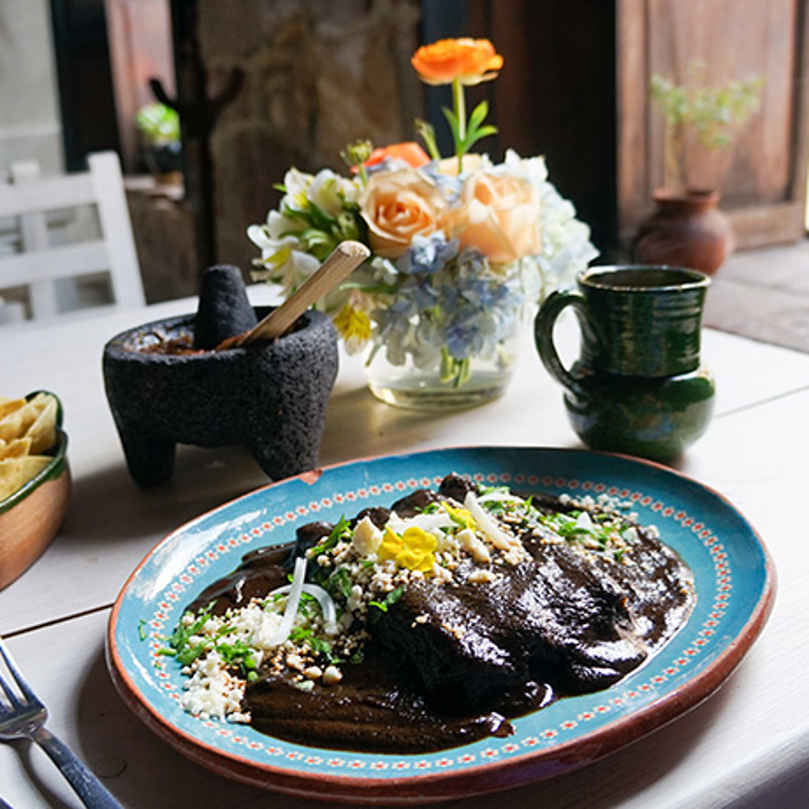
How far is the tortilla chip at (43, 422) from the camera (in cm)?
78.5
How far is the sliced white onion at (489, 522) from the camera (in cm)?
61.3
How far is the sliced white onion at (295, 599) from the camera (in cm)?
59.3
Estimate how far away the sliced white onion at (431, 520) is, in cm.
61.3
